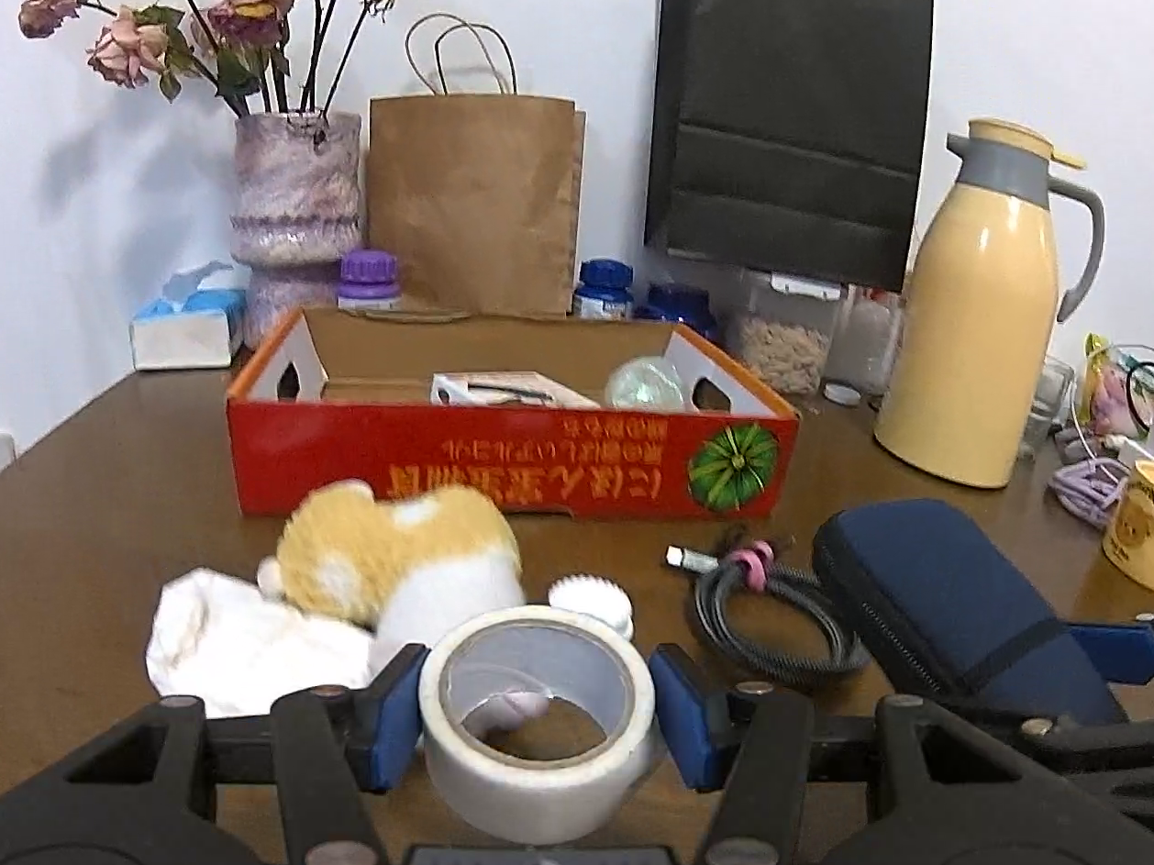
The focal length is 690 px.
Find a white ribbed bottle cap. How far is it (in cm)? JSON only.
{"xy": [612, 597], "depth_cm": 30.4}
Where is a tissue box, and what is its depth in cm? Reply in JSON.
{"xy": [199, 332], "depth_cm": 57.3}
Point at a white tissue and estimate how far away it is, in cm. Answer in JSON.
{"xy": [229, 647], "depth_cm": 25.2}
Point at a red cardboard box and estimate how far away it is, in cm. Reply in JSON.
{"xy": [357, 406], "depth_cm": 34.0}
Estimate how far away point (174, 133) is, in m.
0.620
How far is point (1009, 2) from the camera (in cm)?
54.0
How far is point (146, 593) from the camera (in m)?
0.294
